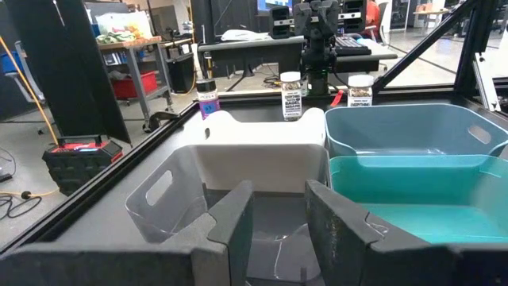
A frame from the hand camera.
(1) If I'm looking through this camera, how far away is the white-capped jar @ (360,82)?
Solution: 0.481 metres
(2) To get the tool pointing straight at the white-capped jar @ (360,82), which way do I go and by how much?
Solution: 0.184 metres right, 0.003 metres up
